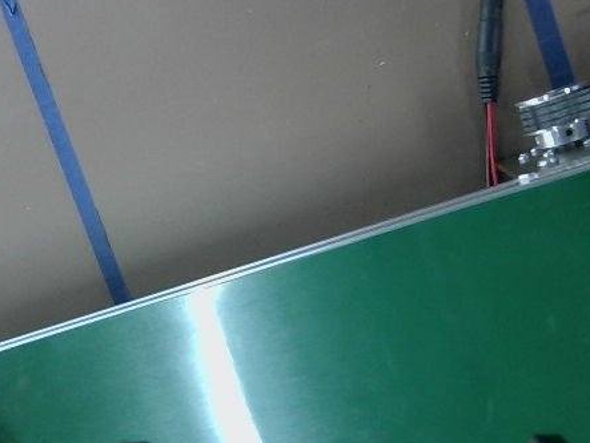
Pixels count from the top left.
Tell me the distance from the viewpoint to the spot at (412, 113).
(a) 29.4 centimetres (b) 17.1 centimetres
a
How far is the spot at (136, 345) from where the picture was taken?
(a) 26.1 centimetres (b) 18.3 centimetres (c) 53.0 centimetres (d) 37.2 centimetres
a
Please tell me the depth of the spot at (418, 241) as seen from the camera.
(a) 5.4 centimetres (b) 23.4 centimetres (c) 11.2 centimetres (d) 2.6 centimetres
b
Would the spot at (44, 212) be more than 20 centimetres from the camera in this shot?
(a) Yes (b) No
a
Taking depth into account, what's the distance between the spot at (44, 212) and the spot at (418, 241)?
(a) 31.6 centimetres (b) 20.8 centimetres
b
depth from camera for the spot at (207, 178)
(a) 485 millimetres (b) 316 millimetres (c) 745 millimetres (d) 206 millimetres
b
